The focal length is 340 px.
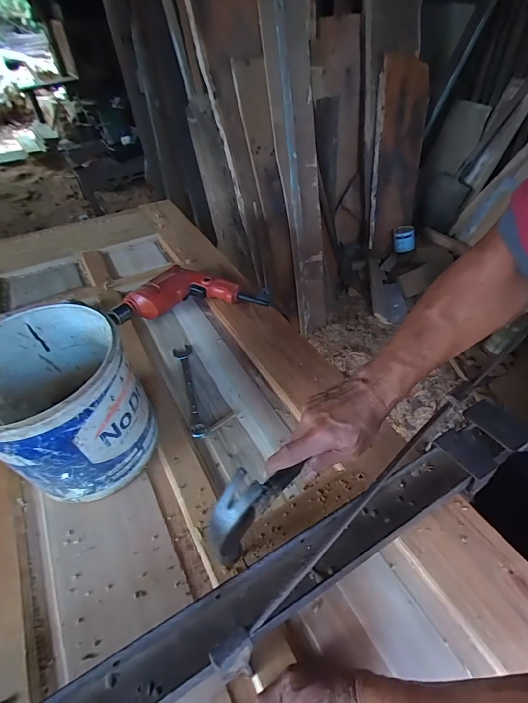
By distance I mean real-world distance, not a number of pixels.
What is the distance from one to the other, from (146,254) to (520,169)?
6.999 feet

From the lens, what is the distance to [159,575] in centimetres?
38.5

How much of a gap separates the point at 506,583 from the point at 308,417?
0.281 metres

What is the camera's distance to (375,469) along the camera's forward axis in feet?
1.512

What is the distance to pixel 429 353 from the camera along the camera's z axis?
0.366 metres

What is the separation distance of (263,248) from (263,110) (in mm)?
457

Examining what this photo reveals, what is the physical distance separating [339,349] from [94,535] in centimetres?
126.4

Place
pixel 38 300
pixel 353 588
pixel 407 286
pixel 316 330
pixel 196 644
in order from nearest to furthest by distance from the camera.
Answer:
pixel 196 644
pixel 353 588
pixel 38 300
pixel 316 330
pixel 407 286

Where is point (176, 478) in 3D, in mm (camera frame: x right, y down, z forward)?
(-117, 170, 458)

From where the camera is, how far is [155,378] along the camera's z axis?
0.575 meters

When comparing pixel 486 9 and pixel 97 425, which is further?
pixel 486 9

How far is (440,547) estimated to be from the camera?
39.9cm

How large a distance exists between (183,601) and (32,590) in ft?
0.568

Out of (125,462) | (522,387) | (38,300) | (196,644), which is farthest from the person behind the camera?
(522,387)

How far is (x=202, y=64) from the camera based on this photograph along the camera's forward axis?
44.22 inches

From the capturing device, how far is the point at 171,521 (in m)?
0.429

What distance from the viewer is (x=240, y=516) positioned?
0.970 ft

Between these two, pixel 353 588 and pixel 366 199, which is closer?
pixel 353 588

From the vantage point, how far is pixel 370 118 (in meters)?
1.697

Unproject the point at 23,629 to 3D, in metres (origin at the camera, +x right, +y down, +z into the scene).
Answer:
(-0.248, 0.287, 0.352)

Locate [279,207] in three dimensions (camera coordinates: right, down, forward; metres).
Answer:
(0.062, -0.577, 1.370)

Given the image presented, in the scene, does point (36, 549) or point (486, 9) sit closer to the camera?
point (36, 549)

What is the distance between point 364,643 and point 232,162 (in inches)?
51.99
